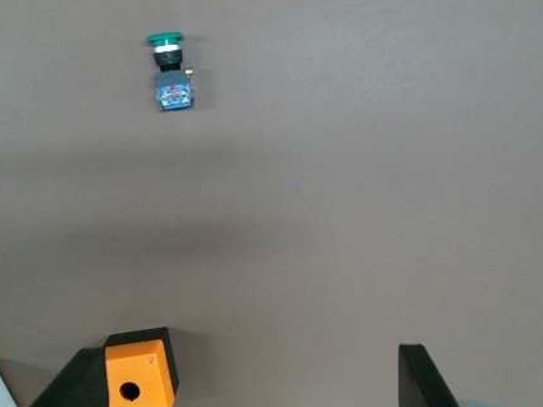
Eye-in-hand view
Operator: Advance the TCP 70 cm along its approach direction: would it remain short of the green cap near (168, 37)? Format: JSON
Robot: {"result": false}
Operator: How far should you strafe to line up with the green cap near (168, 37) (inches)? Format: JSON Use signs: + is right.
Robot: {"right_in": -4.1}
